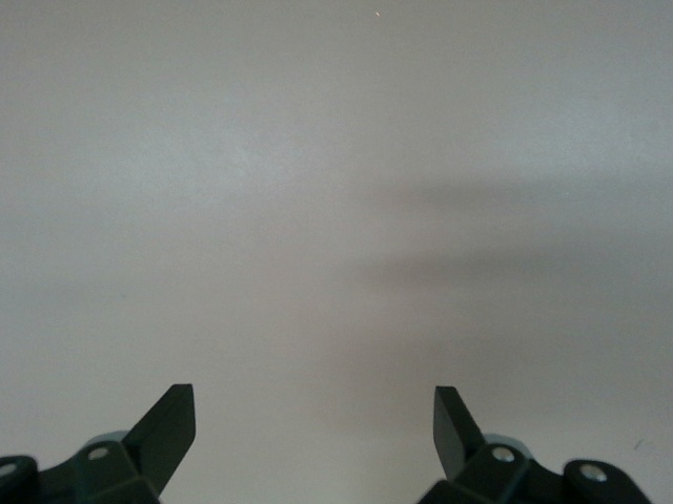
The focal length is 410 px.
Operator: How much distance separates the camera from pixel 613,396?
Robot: roughly 55.0 centimetres
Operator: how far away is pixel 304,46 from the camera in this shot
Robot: roughly 48.1 centimetres
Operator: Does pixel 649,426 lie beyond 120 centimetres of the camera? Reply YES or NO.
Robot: NO
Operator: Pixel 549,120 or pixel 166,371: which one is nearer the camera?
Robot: pixel 549,120
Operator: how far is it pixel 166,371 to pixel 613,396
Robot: roughly 62.0 centimetres
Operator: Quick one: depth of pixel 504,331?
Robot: roughly 54.0 centimetres
